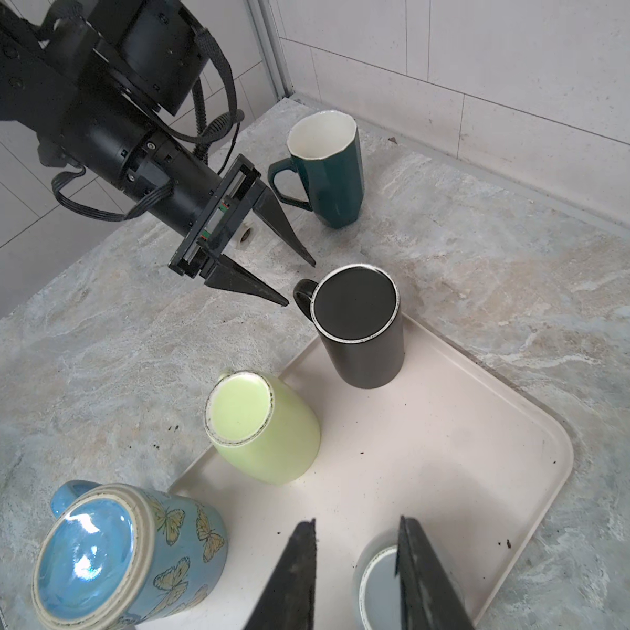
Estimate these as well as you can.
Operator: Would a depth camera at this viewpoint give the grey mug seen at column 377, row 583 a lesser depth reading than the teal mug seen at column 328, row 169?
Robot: yes
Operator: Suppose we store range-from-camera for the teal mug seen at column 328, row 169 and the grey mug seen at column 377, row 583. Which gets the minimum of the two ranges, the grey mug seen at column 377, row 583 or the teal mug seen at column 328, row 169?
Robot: the grey mug
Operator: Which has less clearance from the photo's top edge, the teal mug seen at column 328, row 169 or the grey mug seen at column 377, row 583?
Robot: the teal mug
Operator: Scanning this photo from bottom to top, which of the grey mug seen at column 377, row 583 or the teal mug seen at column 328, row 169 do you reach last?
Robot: the teal mug
